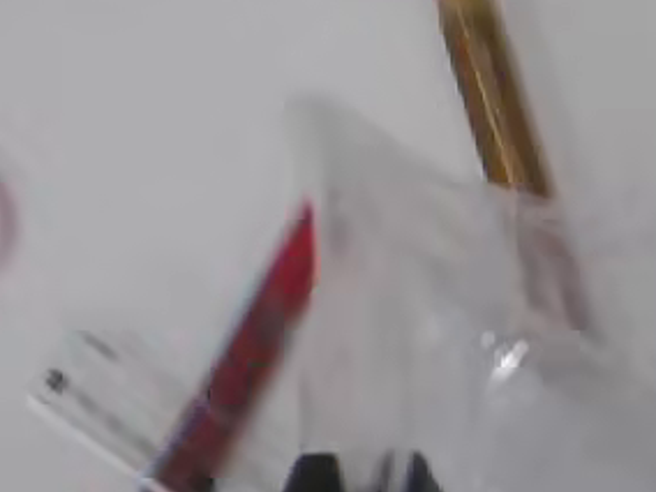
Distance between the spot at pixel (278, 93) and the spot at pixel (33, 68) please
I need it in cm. 7.8 cm.
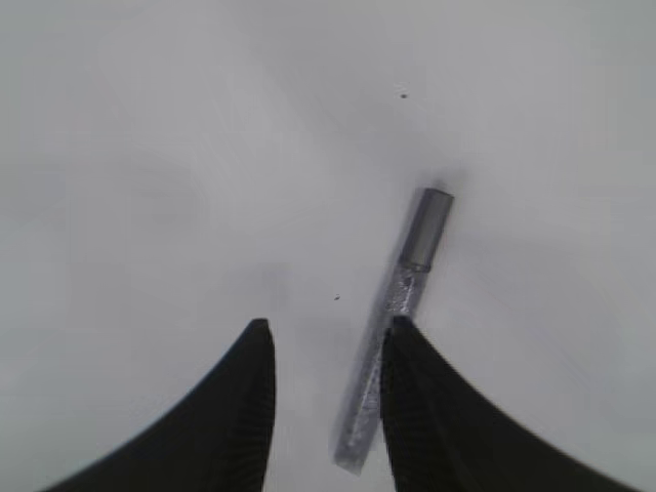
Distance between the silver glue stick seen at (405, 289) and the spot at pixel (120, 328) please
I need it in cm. 12.9 cm.
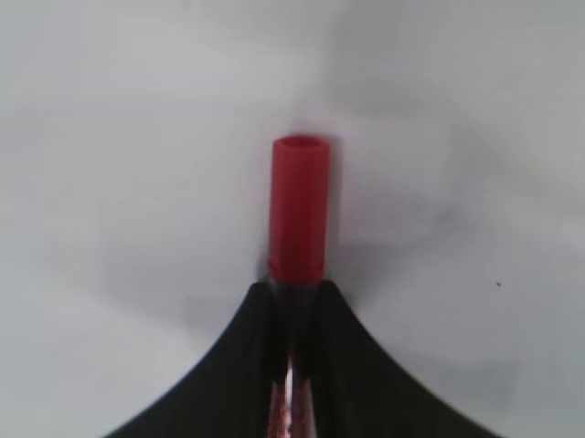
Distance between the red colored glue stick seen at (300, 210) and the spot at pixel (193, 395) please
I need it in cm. 4.3 cm.
